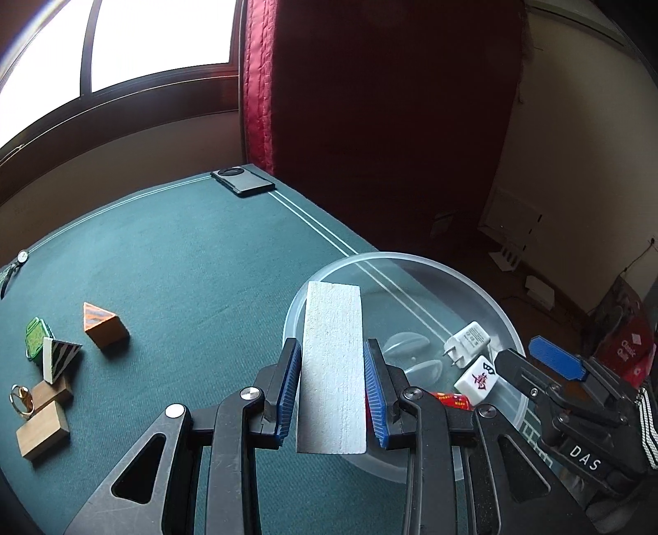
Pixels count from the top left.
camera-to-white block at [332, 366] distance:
11.2 centimetres
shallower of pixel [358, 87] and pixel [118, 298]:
pixel [118, 298]
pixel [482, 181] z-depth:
132.8 centimetres
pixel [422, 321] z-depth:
24.9 centimetres
